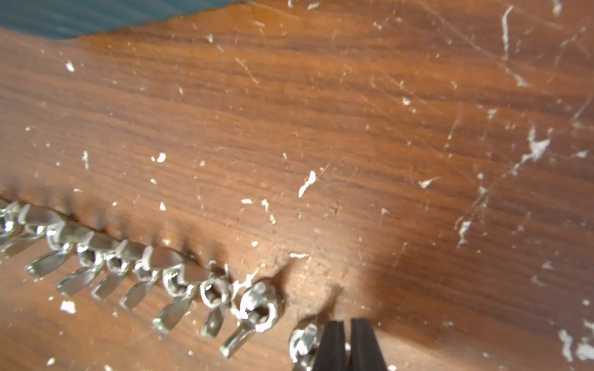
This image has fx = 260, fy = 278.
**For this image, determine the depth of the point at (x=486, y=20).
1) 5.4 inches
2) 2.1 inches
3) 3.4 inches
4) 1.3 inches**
3)

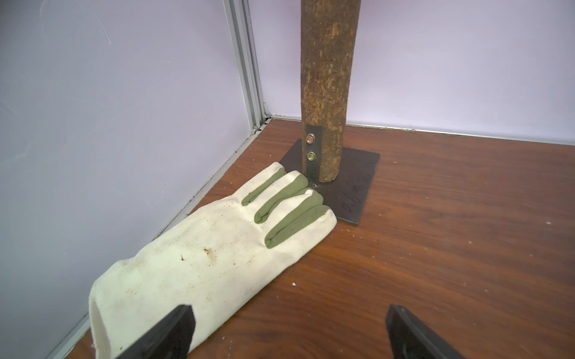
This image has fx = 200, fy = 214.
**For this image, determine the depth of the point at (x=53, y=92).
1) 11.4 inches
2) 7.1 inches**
2)

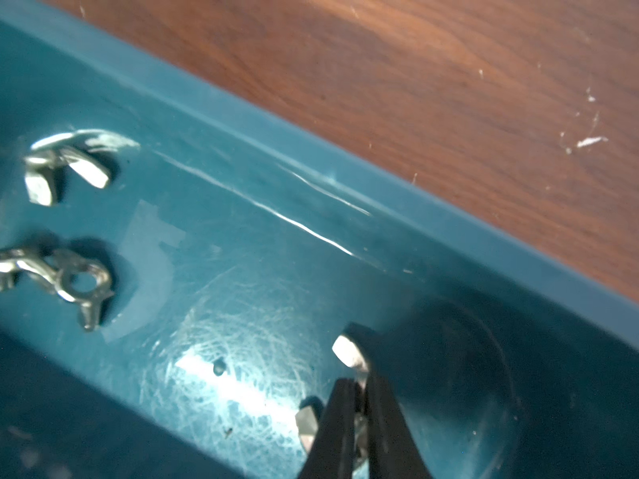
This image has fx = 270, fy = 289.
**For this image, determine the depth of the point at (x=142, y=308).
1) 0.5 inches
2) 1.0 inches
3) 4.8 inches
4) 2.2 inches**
3)

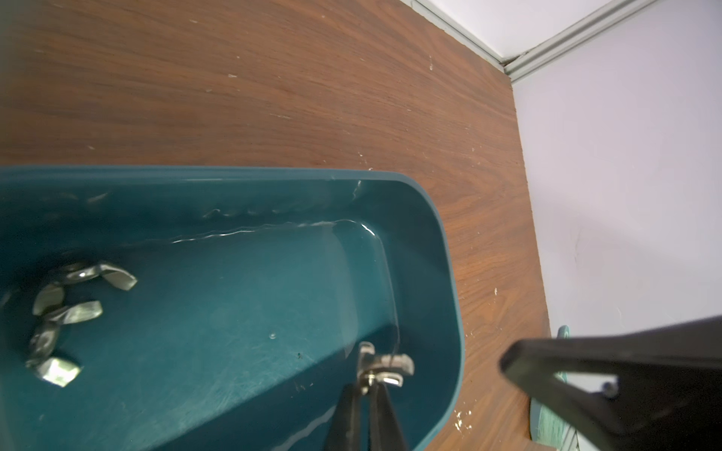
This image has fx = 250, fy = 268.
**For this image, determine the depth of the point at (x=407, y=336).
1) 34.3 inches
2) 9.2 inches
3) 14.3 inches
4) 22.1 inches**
2)

